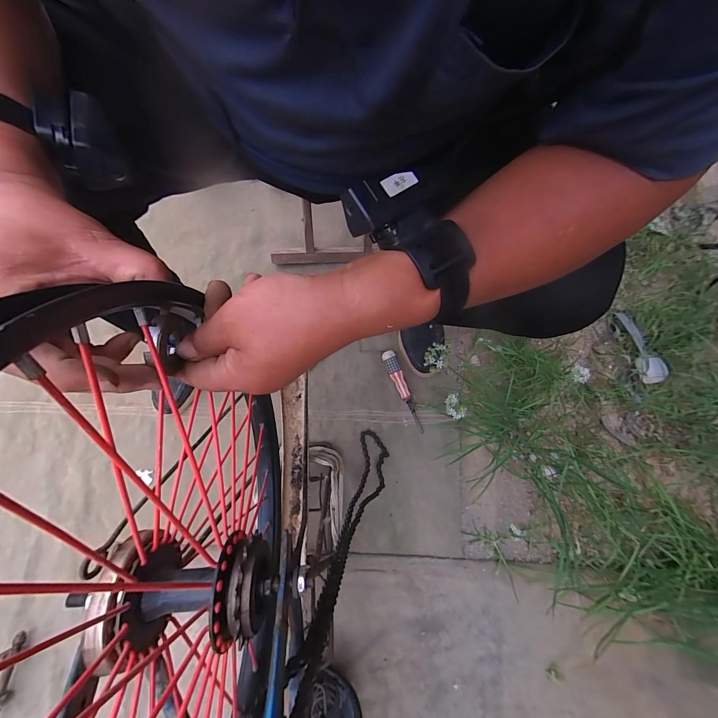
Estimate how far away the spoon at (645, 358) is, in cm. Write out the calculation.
Edge pixels: (623, 311), (659, 383)
Physical size across the view: about 18.7 cm
Size in the image = sqrt((659 - 623)^2 + (383 - 311)^2) = 80 px
Focal length: about 300 px
Depth = focal length * physical size / size in the image = 300 * 18.7 / 80 = 70.1 cm
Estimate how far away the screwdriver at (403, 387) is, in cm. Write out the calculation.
Edge pixels: (386, 350), (421, 433)
Physical size across the view: about 19.6 cm
Size in the image = sqrt((421 - 386)^2 + (433 - 350)^2) = 90 px
Depth = focal length * physical size / size in the image = 300 * 19.6 / 90 = 65.3 cm
